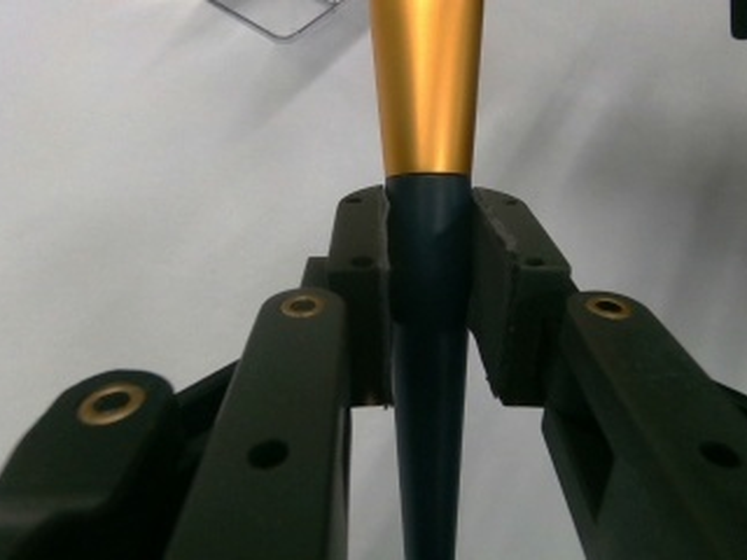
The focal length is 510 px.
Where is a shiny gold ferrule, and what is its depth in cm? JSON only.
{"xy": [426, 29], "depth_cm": 8.3}
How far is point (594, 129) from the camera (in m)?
0.266
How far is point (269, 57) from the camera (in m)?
0.257
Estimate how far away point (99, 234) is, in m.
0.196
